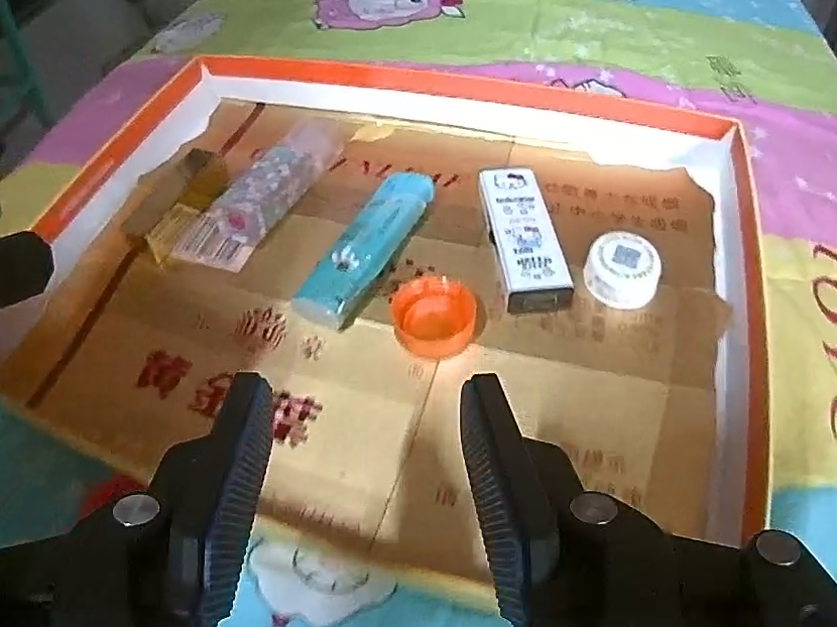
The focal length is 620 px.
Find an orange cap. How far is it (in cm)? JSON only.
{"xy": [435, 309], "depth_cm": 22.3}
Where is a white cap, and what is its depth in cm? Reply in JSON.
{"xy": [620, 268], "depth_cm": 22.2}
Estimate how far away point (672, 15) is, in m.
0.417
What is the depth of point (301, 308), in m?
0.232
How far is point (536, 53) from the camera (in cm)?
37.6
